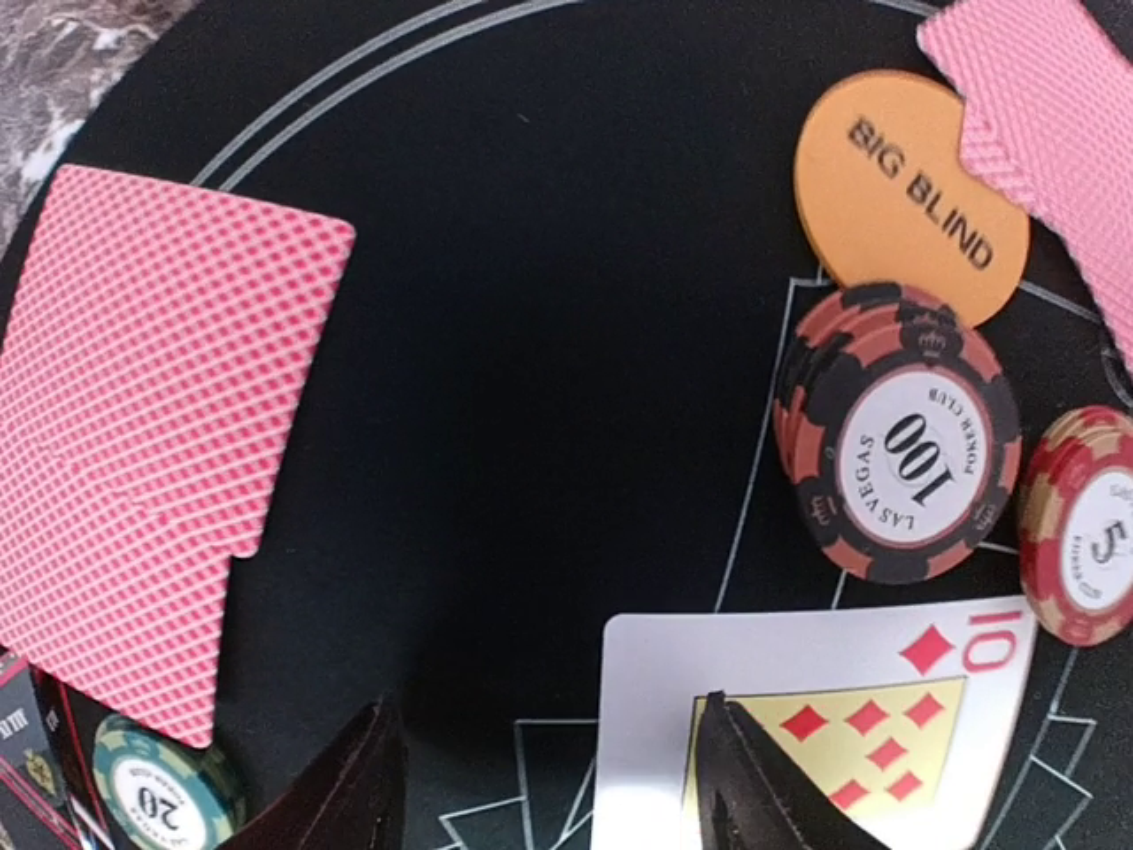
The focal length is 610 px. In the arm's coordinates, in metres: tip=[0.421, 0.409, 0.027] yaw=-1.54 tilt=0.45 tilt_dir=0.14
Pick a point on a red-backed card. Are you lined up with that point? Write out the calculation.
Red-backed card: pixel (170, 309)
Going straight down, the gripper lands at: (553, 722)
Error right in the picture ≈ -0.074 m
Error up in the picture ≈ 0.075 m
Picture right, in the arm's axes = (cos(yaw), sin(yaw)) = (cos(-1.54), sin(-1.54)) = (0.031, -1.000)
Picture up, in the arm's axes = (-sin(yaw), cos(yaw)) = (1.000, 0.031)
Move = error right × picture right + error up × picture up = -0.074 × (0.031, -1.000) + 0.075 × (1.000, 0.031) = (0.073, 0.076) m
New position = tip + move = (0.421, 0.409) + (0.073, 0.076) = (0.494, 0.485) m
Length of the move = √(0.073² + 0.076²) = 0.105 m
Lined up (within 0.02 m)? 0.105 ≥ 0.02, so no
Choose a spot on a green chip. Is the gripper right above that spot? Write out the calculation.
Green chip: pixel (174, 797)
Going straight down, the gripper lands at: (553, 722)
Error right in the picture ≈ -0.080 m
Error up in the picture ≈ -0.027 m
Picture right, in the arm's axes = (cos(yaw), sin(yaw)) = (cos(-1.54), sin(-1.54)) = (0.031, -1.000)
Picture up, in the arm's axes = (-sin(yaw), cos(yaw)) = (1.000, 0.031)
Move = error right × picture right + error up × picture up = -0.080 × (0.031, -1.000) + (-0.027) × (1.000, 0.031) = (-0.029, 0.079) m
New position = tip + move = (0.421, 0.409) + (-0.029, 0.079) = (0.392, 0.488) m
Length of the move = √((-0.029)² + 0.079²) = 0.084 m
Lined up (within 0.02 m)? 0.084 ≥ 0.02, so no
